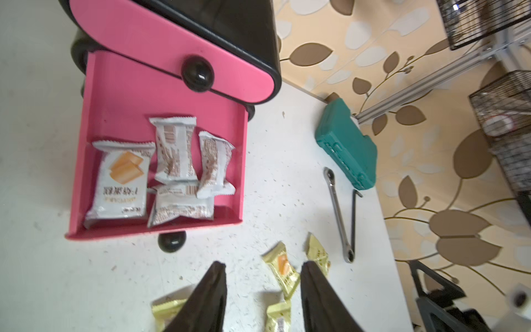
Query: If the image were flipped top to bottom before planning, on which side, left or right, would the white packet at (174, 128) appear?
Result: left
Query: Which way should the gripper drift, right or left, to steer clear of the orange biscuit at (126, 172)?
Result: right
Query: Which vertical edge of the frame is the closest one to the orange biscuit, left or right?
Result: left
